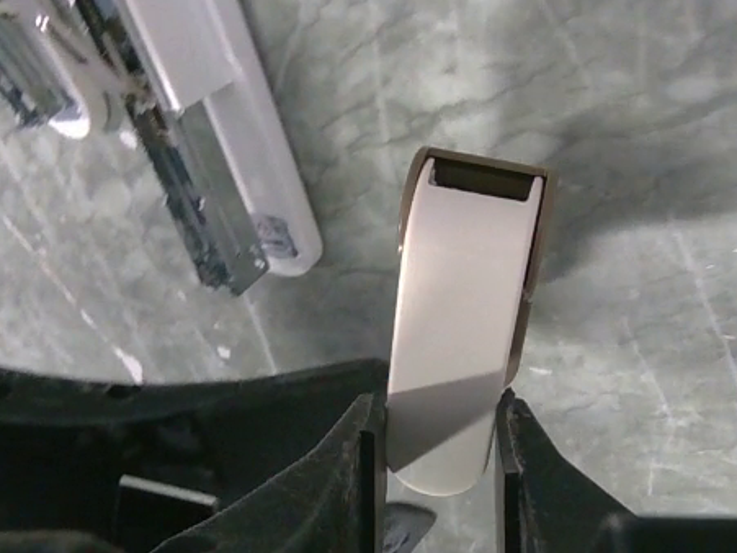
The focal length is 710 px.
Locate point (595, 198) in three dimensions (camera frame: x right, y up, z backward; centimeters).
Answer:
(5.3, 1.8, -16.0)

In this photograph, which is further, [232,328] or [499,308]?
[232,328]

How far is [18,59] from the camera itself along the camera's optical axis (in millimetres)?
227

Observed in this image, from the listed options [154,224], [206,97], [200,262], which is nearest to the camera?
[206,97]

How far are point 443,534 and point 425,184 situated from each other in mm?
216

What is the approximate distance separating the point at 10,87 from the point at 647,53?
19.2cm

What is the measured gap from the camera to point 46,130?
0.270 m

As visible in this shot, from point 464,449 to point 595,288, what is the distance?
6.0 cm

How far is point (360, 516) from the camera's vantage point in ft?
0.332

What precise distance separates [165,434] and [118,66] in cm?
10.2

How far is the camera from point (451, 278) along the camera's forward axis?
0.127m

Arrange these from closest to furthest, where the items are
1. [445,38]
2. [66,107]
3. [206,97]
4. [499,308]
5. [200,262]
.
[499,308] < [445,38] < [206,97] < [200,262] < [66,107]

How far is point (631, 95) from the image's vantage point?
5.55 inches

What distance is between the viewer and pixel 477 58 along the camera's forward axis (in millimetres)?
157

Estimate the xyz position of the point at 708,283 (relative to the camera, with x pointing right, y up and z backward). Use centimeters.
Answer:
(7.9, -0.1, -15.6)

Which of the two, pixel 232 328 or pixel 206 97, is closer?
pixel 206 97

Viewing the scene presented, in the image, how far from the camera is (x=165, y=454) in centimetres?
21.7

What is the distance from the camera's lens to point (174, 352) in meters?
0.327

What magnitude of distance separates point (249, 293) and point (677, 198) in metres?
0.161

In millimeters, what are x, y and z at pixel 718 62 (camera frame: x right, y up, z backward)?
(66, 40, -127)

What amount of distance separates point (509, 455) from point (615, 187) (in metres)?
0.081

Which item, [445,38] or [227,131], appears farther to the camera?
[227,131]

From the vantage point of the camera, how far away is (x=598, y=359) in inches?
7.45
